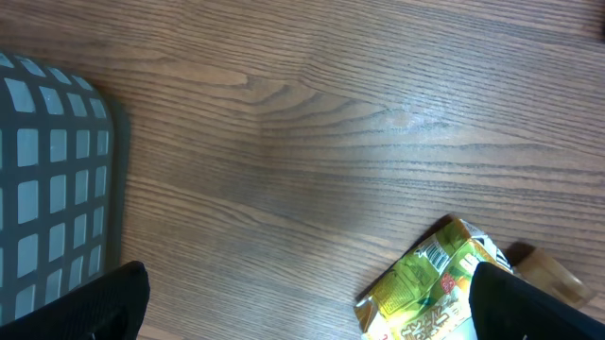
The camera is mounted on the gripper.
the green packet observed depth - 10.1 inches.
lateral and vertical fingertip move to the green packet - Right: 3.6 inches and down: 5.7 inches.
